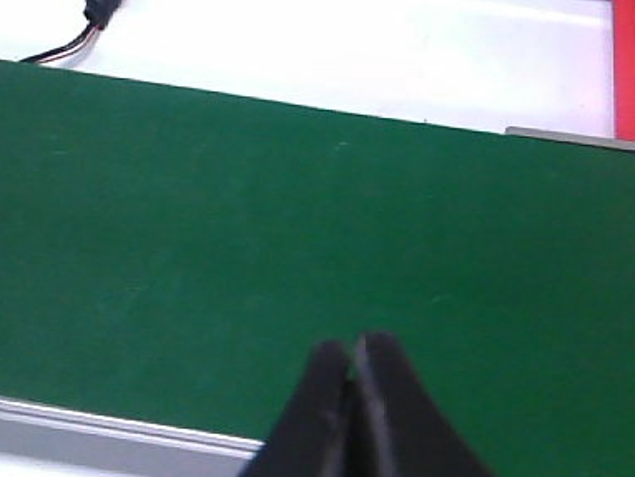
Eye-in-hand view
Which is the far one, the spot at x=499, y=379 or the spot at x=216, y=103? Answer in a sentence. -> It would be the spot at x=216, y=103.
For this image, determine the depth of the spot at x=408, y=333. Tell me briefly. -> 30.6 centimetres from the camera.
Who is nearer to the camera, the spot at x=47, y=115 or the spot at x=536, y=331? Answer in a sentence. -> I'd say the spot at x=536, y=331.
